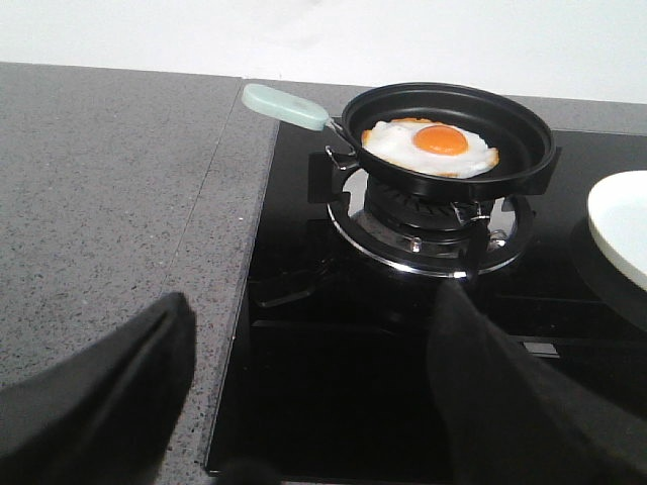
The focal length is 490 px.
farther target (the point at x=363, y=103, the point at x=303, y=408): The point at x=363, y=103
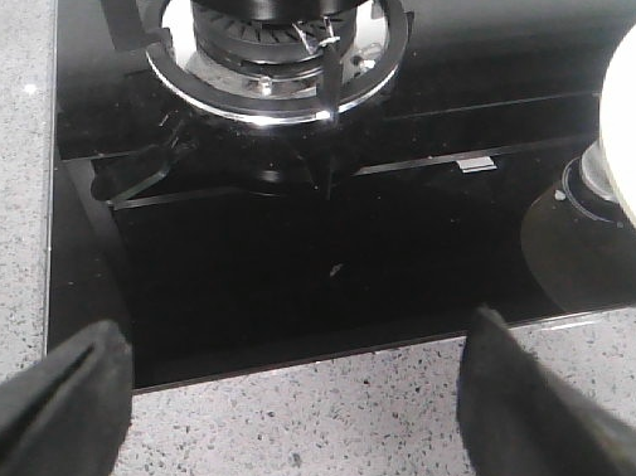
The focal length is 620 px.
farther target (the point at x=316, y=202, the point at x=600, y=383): The point at x=316, y=202
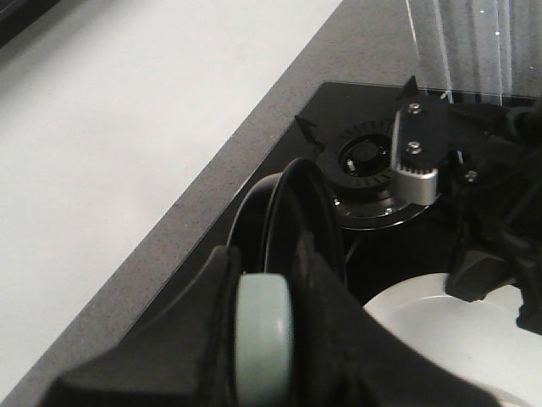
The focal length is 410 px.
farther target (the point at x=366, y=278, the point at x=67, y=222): The point at x=67, y=222
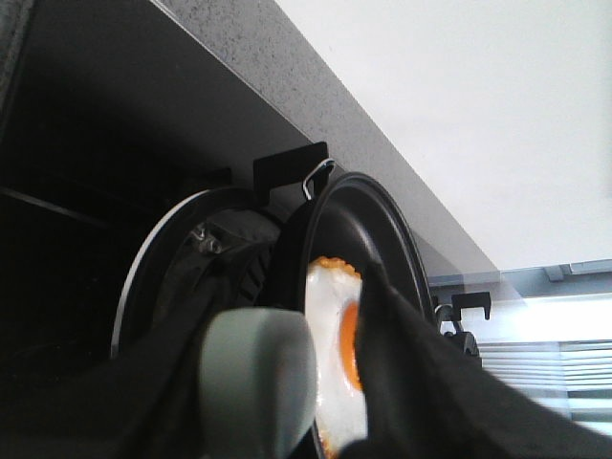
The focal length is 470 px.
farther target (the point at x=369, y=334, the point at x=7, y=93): The point at x=7, y=93
